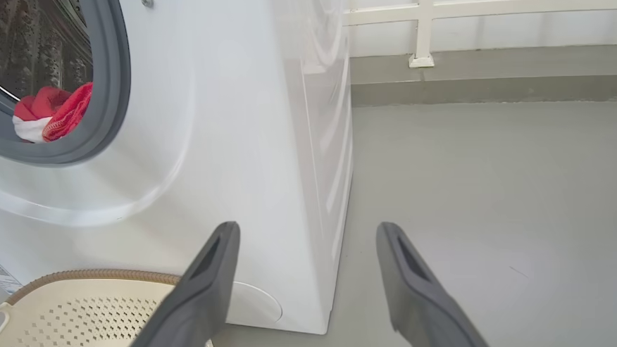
- If you measured from the camera, would point 578,36 or point 108,276 be closer?
- That's point 108,276.
- distance camera point 225,112
- That's 11.2 inches.
- Give the depth of point 594,319 relative to the camera.
- 18.5 inches from the camera.
- What is the depth value of point 165,1?
- Somewhere near 10.3 inches.
- Determine whether point 217,179 is located at a distance greater than 32 inches from the camera. Write 1 for yes and 0 for no.
- 0
- Give the depth of point 42,84 relative to the camera.
- Estimated at 23.5 inches.
